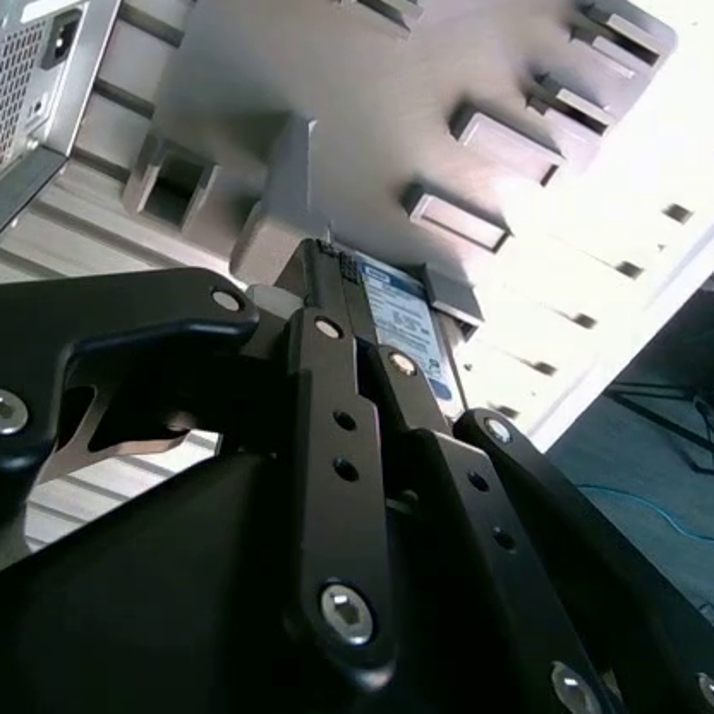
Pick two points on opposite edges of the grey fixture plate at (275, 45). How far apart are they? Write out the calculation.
Physical size ≈ 23.6 cm
Edges: (167, 76), (634, 101)
Size in the image = √((634 − 167)² + (101 − 76)²) = 468 px
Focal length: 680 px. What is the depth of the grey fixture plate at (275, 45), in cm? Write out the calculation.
Depth = focal length × physical size / size in the image = 680 × 23.6 / 468 = 34.3 cm
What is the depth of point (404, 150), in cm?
35.7
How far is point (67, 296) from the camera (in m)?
0.098
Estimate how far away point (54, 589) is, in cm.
6.2
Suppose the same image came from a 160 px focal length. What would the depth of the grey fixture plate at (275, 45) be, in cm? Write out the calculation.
Depth = focal length × physical size / size in the image = 160 × 23.6 / 468 = 8.1 cm
